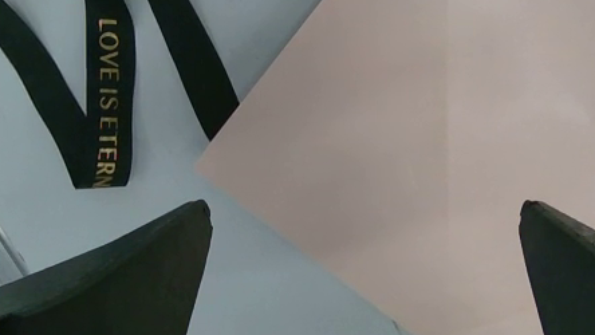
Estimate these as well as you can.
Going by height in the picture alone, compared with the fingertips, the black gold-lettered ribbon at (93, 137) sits higher.
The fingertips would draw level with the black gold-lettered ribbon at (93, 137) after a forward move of 105 millimetres.
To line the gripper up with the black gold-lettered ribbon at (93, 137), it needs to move 150 millimetres left.
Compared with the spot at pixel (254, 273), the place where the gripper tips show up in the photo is higher.
